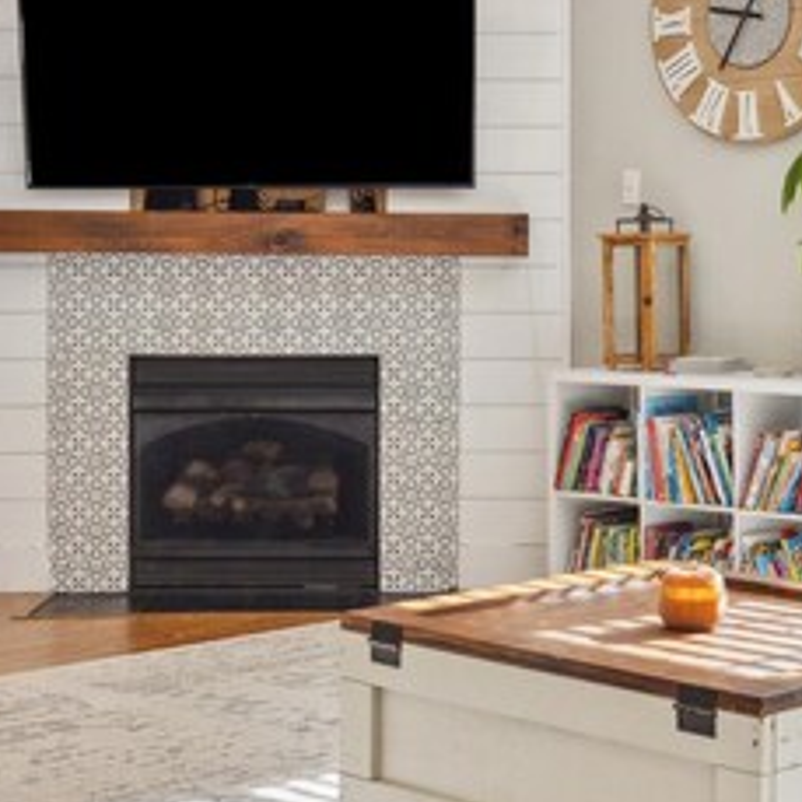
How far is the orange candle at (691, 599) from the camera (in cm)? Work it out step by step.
Edge pixels: (691, 565), (691, 634)
Actual size ≈ 12.8 cm
Size in pixels = 634 − 565 = 69 px
Focal length ≈ 2000 px
Depth = focal length × actual size / size in pixels = 2000 × 12.8 / 69 = 371.0 cm
